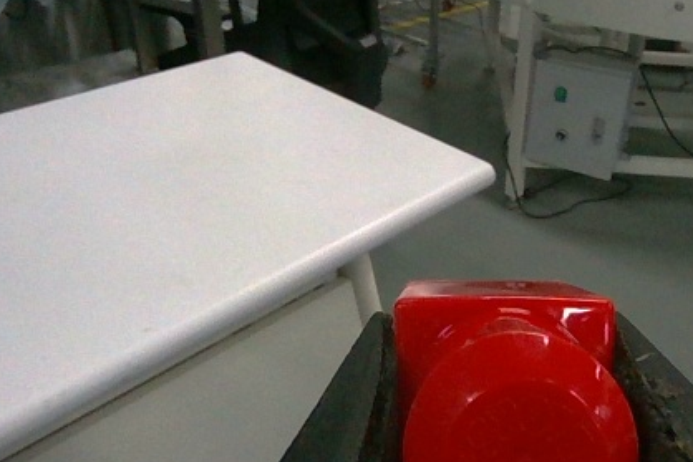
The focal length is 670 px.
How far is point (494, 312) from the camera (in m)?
0.086
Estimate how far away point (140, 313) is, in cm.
49.1
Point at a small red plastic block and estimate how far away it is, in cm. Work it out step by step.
Pixel: (518, 423)
Edges: (402, 422), (632, 422)
Size in pixels = 632 − 402 = 230 px
Physical size ≈ 2.6 cm
Distance = focal length × physical size / size in pixels = 670 × 2.6 / 230 = 7.6 cm
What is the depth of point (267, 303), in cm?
52.7
